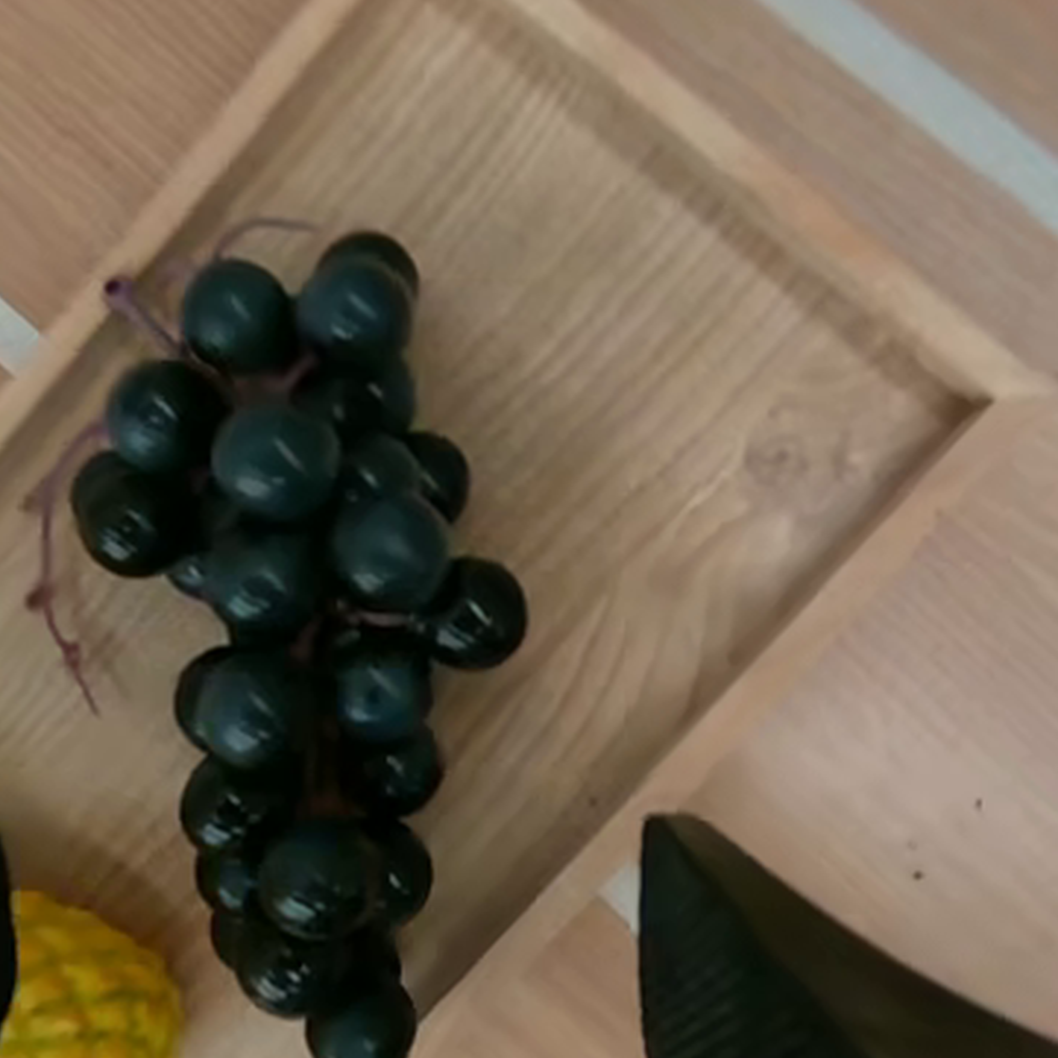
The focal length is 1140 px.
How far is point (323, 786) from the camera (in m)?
0.212
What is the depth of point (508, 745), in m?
0.238
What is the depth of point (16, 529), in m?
0.252
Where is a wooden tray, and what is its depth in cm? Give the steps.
Location: (713, 408)
Edge pixels: (27, 370), (626, 859)
Span in the image = √((626 - 27)² + (859 - 370)²) = 773 px
Physical span ≈ 15.8 cm
Distance = focal length · physical span / span in the image = 1140 · 15.8 / 773 = 23.3 cm
